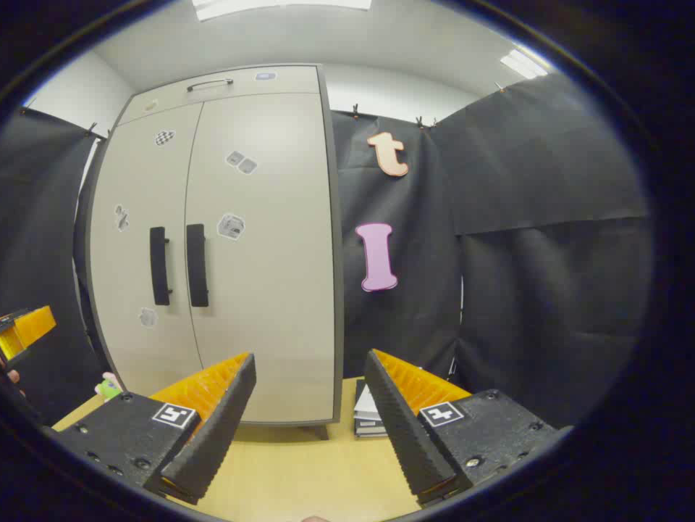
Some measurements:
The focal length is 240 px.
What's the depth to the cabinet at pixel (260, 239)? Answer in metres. 0.367
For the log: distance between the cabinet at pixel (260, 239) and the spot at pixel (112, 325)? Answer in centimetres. 41.1
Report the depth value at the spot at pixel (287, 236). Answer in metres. 0.378
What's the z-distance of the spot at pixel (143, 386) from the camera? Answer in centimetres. 30.6
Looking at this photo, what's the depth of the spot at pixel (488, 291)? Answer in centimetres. 92.5
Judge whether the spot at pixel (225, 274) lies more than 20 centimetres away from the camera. yep
